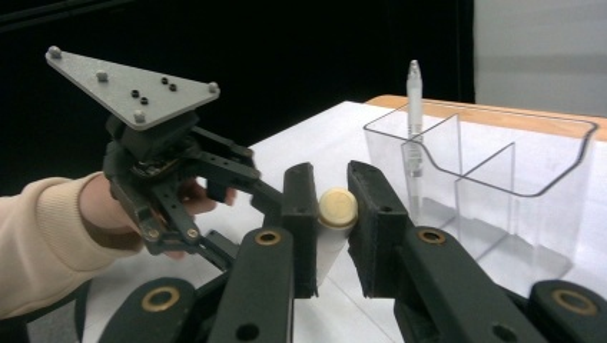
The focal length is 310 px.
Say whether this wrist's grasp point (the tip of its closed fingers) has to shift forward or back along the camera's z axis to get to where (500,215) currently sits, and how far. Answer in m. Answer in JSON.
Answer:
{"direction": "forward", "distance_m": 0.055}

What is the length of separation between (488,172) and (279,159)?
325mm

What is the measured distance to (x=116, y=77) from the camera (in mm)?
174

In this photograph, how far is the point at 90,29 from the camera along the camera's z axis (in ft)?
2.76

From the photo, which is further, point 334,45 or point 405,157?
point 334,45

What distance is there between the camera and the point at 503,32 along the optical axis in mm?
1509

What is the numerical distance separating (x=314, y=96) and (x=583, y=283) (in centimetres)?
112.1

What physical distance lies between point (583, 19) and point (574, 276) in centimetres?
159.0

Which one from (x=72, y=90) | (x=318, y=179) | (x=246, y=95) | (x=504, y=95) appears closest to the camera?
(x=318, y=179)

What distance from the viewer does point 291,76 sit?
116.3 cm

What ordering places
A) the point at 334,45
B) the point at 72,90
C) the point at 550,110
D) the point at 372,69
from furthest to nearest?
the point at 550,110, the point at 372,69, the point at 334,45, the point at 72,90

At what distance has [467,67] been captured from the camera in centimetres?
171.7

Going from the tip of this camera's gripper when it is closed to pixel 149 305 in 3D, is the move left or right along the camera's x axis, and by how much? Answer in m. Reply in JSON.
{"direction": "left", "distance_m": 0.036}

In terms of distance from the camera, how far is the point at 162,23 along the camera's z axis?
0.91m

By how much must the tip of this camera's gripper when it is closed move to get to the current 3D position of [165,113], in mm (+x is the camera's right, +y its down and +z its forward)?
(-87, -42, 64)

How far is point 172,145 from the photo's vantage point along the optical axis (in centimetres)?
20.9

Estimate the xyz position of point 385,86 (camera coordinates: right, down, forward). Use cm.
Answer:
(39.0, -39.9, 144.7)

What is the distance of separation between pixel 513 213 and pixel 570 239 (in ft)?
0.20

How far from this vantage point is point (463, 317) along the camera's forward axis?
0.05 m

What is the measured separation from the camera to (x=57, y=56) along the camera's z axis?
0.544 feet

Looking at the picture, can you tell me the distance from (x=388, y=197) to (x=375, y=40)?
141.2 centimetres

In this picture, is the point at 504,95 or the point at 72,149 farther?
the point at 504,95

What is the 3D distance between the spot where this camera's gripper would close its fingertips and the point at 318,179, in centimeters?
29.1

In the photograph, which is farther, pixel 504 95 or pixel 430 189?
pixel 504 95

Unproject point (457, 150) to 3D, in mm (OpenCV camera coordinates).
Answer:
(123, -17, 245)

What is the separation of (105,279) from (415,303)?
368mm

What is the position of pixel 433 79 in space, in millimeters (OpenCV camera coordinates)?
(567, -402, 1342)
